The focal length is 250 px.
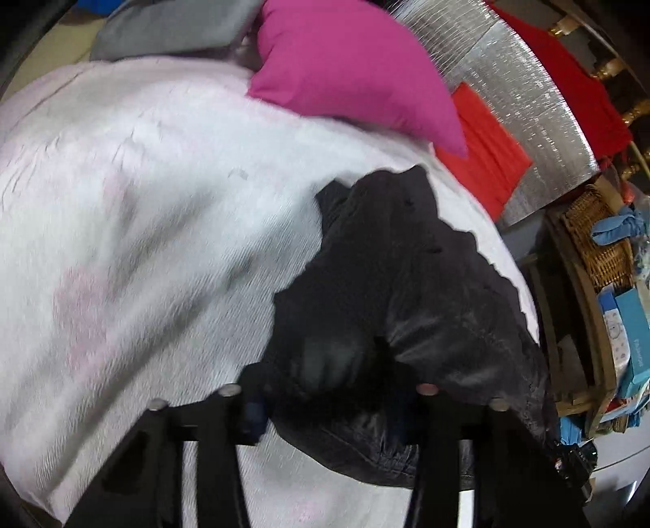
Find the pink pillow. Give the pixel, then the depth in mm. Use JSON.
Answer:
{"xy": [349, 69], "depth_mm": 240}

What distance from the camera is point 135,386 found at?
3.44 inches

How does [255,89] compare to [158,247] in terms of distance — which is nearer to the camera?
[158,247]

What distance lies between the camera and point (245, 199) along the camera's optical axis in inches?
6.65

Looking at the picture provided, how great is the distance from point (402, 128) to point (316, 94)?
15.9cm

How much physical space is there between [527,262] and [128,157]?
1.385 m

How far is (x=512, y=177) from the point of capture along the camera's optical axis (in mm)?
642

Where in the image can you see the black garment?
(390, 284)

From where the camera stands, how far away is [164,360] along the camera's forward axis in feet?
0.329

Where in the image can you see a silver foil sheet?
(520, 89)

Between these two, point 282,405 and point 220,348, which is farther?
point 220,348

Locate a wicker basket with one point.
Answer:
[601, 260]

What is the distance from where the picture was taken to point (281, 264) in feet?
0.532

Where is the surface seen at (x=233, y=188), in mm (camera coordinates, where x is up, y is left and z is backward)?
(66, 68, -167)

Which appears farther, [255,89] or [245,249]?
[255,89]

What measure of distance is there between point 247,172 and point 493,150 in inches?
32.85

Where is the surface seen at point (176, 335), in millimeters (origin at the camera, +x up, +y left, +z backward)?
(-29, 76, -109)

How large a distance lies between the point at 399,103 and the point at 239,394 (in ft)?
1.252

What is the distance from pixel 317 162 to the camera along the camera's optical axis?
23.7cm

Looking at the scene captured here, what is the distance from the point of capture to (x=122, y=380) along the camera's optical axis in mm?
84

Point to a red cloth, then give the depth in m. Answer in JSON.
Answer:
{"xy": [484, 150], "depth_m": 0.611}

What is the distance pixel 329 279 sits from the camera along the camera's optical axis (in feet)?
0.345
